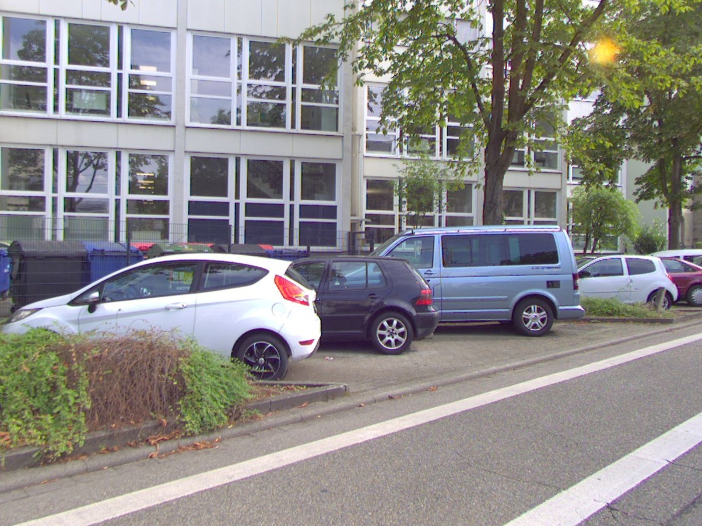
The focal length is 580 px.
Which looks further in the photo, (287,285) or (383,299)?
(383,299)

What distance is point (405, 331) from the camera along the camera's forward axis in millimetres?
8849

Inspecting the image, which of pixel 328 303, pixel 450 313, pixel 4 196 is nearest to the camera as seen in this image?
pixel 328 303

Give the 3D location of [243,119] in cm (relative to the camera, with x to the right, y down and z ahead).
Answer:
(-343, -441, 1799)

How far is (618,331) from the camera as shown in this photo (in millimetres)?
11275

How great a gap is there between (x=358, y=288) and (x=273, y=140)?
10.8 metres

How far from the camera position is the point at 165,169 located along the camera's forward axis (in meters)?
19.2

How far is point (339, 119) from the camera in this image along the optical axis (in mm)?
19017

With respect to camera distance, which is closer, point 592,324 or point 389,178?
point 592,324

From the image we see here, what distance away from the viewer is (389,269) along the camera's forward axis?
8.81 meters

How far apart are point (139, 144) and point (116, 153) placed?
71 centimetres

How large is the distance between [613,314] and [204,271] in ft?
33.1

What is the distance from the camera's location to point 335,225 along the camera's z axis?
1917cm

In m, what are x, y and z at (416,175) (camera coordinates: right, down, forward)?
(2.21, -2.92, 20.22)

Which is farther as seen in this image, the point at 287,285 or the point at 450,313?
the point at 450,313

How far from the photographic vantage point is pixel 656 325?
12224 mm

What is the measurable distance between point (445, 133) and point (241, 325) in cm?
1997

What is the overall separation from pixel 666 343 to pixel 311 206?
36.7 feet

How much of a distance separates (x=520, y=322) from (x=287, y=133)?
1036cm

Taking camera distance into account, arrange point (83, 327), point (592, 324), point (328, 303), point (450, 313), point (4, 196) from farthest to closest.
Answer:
point (4, 196)
point (592, 324)
point (450, 313)
point (328, 303)
point (83, 327)

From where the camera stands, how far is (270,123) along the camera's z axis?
729 inches

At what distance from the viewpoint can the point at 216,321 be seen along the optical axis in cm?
639

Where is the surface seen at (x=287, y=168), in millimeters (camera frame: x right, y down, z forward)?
(-2076, -2945, 18539)
